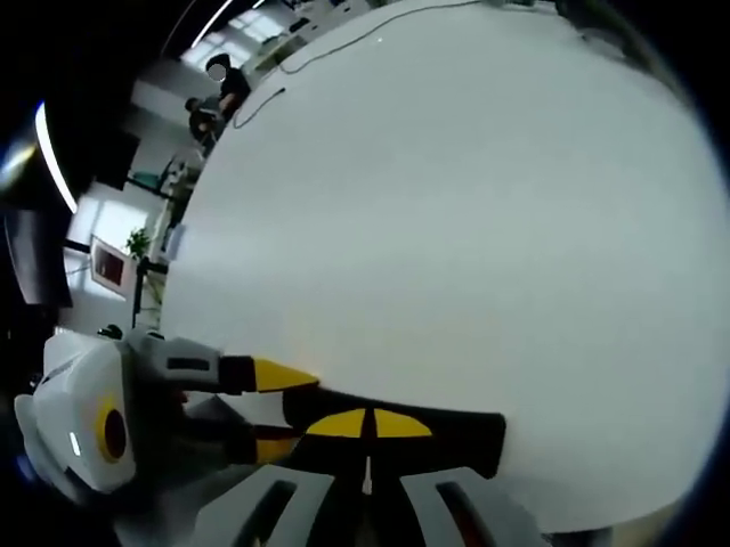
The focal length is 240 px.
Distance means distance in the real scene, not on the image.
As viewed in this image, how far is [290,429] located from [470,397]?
0.123m

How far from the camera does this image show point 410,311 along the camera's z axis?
14.0 cm

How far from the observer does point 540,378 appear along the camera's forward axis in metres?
0.093

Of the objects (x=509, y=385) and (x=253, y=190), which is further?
(x=253, y=190)

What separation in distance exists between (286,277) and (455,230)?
5.73 inches

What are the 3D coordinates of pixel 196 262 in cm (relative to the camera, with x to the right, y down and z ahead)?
(-32.5, -6.0, 37.9)

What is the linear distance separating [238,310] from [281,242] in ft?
0.305

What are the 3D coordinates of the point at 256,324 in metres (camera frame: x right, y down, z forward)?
(-0.108, 0.030, 0.220)

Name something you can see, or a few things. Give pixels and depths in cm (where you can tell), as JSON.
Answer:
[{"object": "remote", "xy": [462, 431], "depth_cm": 9.6}, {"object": "thin cable", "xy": [345, 46]}]

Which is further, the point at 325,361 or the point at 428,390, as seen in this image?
the point at 325,361

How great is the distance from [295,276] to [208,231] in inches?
12.36

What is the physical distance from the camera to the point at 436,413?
10.7cm

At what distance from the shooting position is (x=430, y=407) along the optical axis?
0.394 feet

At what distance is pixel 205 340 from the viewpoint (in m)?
0.286

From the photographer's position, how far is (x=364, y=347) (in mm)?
151

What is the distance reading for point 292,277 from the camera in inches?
7.97

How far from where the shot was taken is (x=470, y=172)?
13.4 cm

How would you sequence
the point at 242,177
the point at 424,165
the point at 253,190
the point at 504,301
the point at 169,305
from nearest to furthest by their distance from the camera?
1. the point at 504,301
2. the point at 424,165
3. the point at 253,190
4. the point at 242,177
5. the point at 169,305
